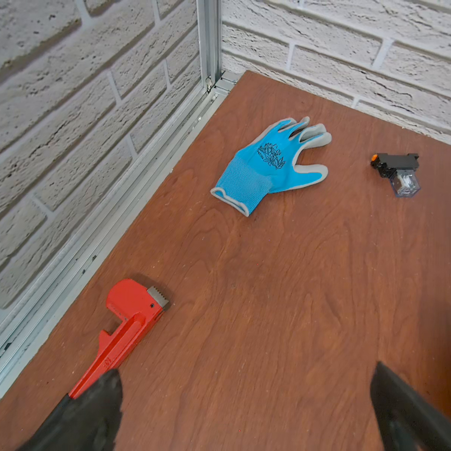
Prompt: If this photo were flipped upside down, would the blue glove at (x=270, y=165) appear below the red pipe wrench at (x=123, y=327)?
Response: yes

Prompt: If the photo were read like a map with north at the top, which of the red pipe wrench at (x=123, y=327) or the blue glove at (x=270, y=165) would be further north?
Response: the blue glove

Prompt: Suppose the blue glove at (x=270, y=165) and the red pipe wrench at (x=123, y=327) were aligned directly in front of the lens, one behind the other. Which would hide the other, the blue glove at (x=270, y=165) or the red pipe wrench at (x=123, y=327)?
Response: the red pipe wrench

